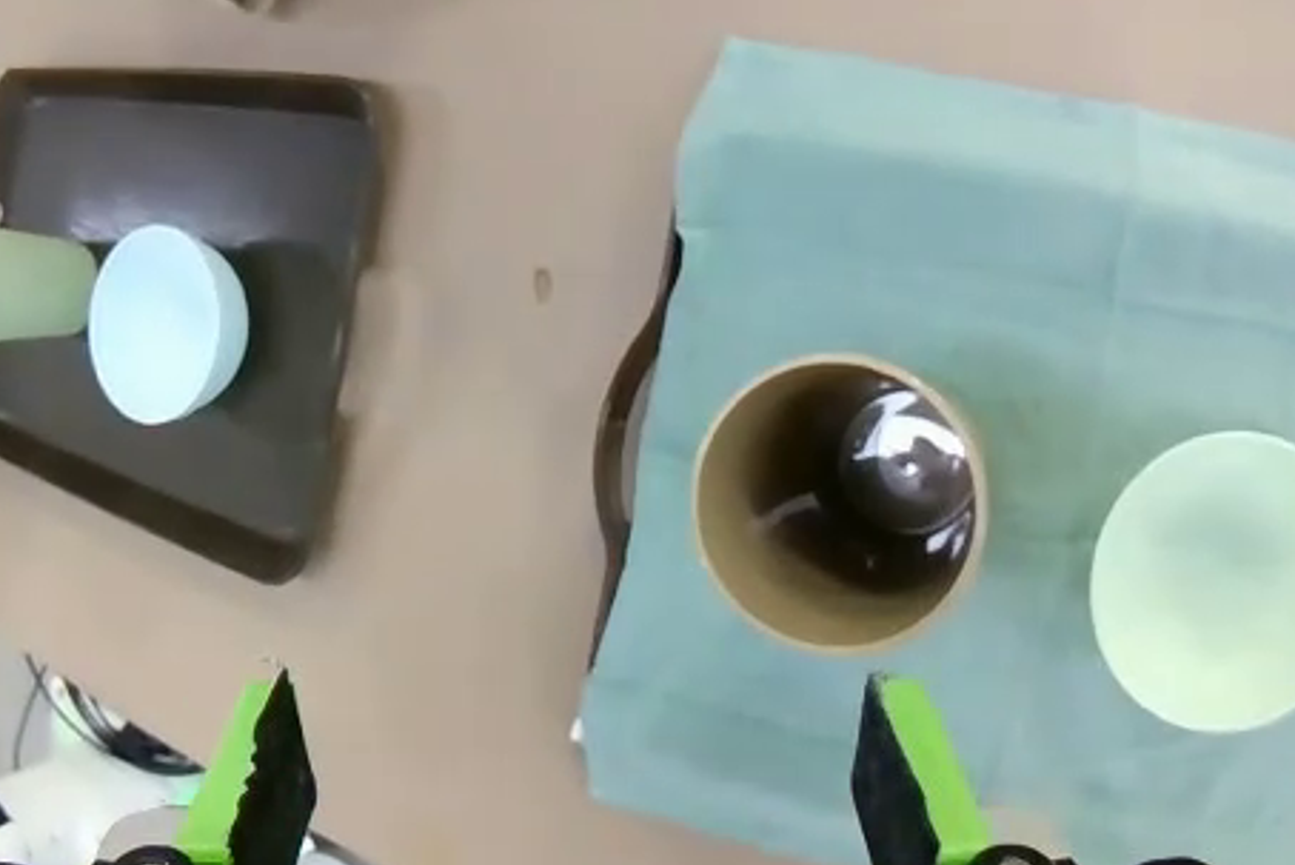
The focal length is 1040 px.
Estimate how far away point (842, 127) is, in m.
0.420
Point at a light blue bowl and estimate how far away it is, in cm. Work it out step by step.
Location: (169, 309)
Endpoints: (168, 226), (168, 421)
Apparent size = 421 − 226 = 195 px
Physical size ≈ 11.0 cm
Distance from the camera = focal length × physical size ÷ apparent size = 1040 × 11.0 ÷ 195 = 58.7 cm
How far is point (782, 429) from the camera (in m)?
0.346
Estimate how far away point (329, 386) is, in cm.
55.8
